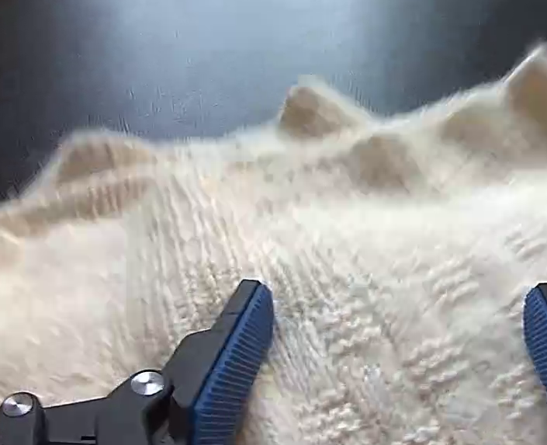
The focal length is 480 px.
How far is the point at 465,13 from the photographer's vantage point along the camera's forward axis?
11.71 inches

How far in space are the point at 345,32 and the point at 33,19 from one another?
0.23m

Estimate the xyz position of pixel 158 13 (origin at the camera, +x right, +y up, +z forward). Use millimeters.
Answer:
(-83, 133, 290)

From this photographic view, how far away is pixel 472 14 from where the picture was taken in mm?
298

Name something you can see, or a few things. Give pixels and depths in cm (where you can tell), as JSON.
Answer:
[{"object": "round black table", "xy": [243, 35], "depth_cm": 27.3}, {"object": "cream knitted sweater", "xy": [382, 276]}]

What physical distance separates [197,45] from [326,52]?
78mm

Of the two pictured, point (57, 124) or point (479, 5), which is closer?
point (57, 124)

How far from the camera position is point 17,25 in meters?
0.30

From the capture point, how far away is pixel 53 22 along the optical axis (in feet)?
0.97

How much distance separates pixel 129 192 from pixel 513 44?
0.26m

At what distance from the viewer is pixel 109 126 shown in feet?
0.75

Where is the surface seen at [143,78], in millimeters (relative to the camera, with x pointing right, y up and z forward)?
(-75, 76, 251)

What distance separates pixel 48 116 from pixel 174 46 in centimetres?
8.6

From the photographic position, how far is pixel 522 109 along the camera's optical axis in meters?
0.19

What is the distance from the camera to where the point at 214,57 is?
260mm

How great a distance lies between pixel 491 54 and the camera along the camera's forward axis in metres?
0.27
